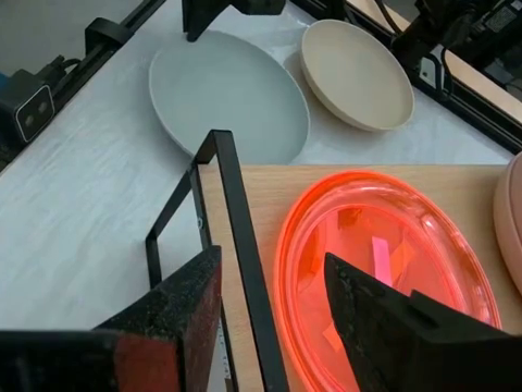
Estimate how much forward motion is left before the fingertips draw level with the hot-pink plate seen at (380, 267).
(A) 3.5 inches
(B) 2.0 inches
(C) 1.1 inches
A

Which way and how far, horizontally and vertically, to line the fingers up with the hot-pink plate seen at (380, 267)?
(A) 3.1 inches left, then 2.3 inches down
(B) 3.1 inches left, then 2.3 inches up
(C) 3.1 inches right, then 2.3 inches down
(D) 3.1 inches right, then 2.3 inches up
C

